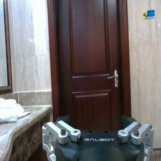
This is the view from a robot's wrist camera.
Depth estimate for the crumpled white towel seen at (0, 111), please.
29.8 in
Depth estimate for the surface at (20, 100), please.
46.2 in
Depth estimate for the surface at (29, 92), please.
46.0 in
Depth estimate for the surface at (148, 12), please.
41.4 in
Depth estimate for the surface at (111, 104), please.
46.4 in
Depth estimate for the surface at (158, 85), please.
40.5 in
